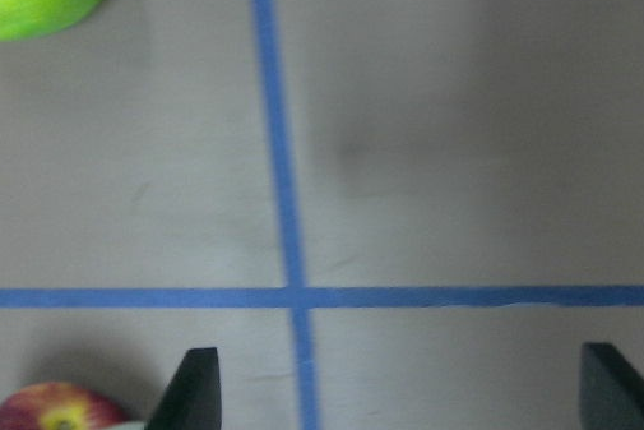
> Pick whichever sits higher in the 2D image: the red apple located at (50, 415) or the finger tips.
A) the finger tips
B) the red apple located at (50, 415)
A) the finger tips
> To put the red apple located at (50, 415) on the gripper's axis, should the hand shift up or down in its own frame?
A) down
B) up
A) down
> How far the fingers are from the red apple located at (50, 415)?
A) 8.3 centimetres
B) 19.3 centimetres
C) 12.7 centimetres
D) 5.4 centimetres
B) 19.3 centimetres
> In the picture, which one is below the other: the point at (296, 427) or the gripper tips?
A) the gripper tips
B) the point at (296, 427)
B) the point at (296, 427)
